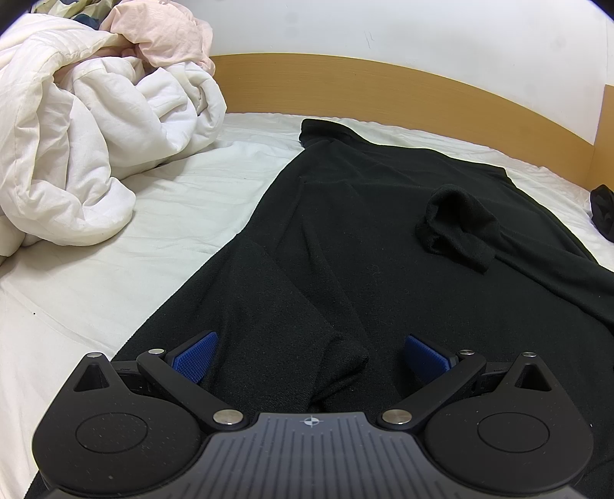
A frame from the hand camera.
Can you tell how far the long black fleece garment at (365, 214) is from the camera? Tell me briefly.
Approximately 28.1 cm.
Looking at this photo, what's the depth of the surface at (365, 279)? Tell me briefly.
Estimated at 20.0 cm.
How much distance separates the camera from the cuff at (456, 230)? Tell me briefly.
About 25.0 cm from the camera.
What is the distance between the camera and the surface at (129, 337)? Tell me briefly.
Looks like 14.4 cm.
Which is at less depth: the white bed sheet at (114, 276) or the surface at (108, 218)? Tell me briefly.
Looks like the white bed sheet at (114, 276).
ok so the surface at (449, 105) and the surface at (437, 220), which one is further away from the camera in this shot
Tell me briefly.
The surface at (449, 105), it's more distant.
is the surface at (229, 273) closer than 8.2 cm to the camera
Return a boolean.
False
